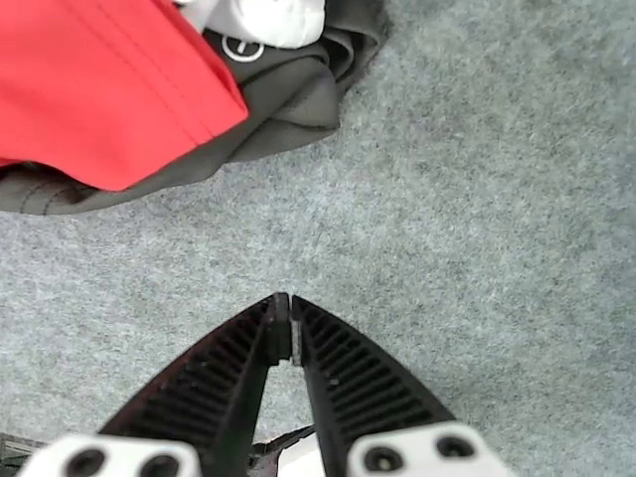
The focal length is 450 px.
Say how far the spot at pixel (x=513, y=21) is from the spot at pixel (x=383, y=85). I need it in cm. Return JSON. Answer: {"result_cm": 5.3}
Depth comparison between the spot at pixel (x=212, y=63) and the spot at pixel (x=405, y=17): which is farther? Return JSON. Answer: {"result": "spot at pixel (x=405, y=17)"}
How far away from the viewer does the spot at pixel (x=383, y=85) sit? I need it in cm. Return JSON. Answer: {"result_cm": 18.2}
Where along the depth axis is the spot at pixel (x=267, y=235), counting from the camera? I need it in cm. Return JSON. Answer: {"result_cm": 21.1}
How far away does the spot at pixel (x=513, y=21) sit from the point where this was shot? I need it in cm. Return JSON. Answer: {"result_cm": 17.2}
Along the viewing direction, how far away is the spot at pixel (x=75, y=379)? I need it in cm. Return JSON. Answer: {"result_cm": 24.9}
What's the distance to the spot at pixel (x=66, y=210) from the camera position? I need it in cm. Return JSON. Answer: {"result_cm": 14.9}
